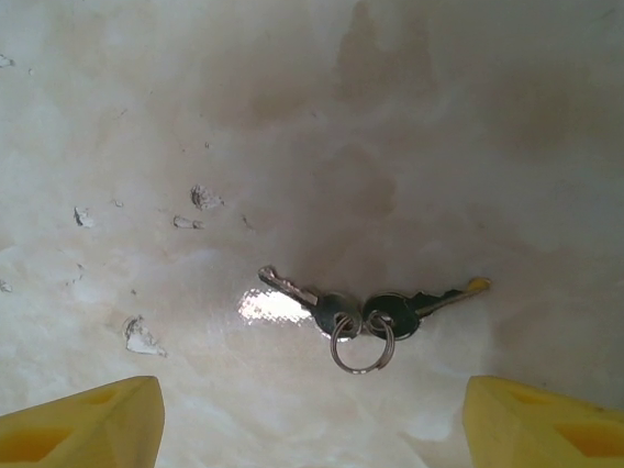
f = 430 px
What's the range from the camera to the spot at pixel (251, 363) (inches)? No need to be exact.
5 in.
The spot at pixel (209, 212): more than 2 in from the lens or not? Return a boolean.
True
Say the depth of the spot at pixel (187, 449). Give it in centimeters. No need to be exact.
15 cm.
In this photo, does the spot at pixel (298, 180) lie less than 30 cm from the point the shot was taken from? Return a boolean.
True
